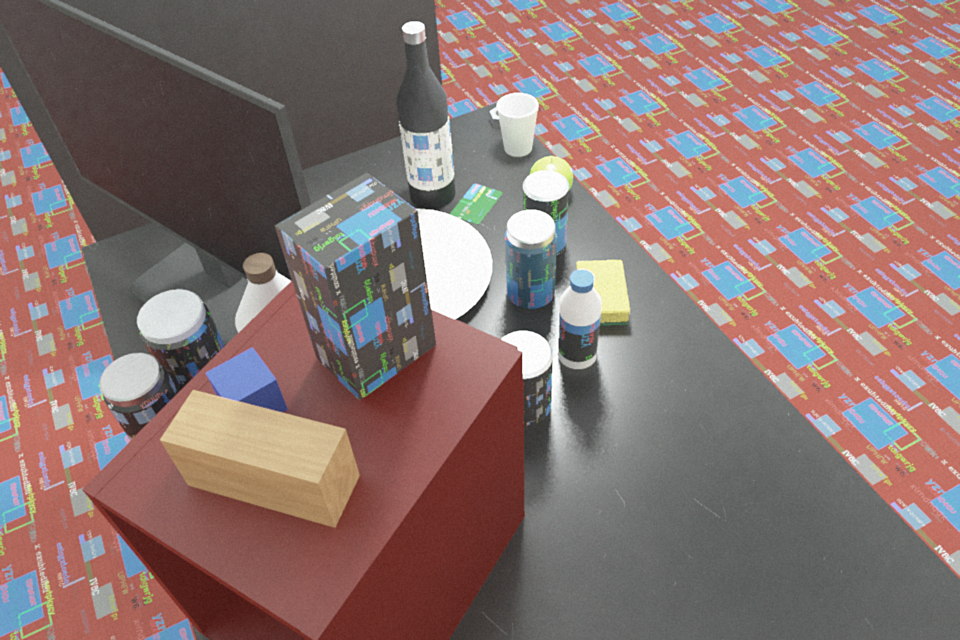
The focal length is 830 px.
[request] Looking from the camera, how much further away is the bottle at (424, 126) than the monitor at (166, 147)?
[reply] about 19.8cm
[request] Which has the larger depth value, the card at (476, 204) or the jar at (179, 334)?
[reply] the card
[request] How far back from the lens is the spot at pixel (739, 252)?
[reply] about 218.3cm
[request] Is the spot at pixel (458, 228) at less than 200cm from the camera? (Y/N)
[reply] Y
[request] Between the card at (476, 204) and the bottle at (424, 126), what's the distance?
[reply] about 17.6cm
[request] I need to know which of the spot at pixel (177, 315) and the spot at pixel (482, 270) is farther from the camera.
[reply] the spot at pixel (482, 270)
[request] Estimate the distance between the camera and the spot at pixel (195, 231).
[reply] about 115.7cm
